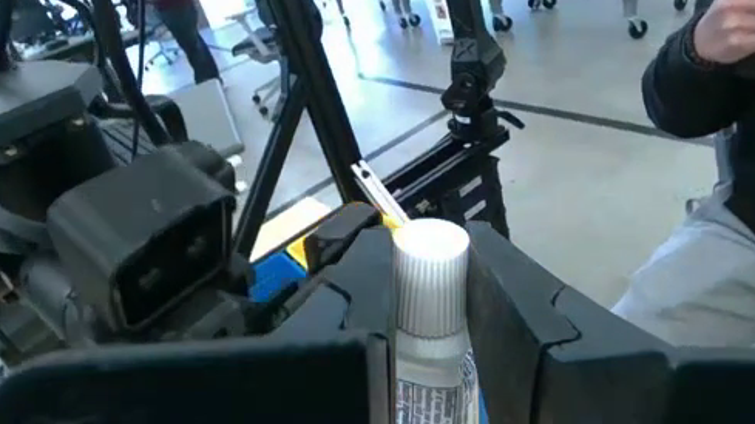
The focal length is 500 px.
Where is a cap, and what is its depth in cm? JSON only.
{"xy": [429, 239], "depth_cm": 9.7}
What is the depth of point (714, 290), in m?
0.726
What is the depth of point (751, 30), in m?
0.403
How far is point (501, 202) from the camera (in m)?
0.783
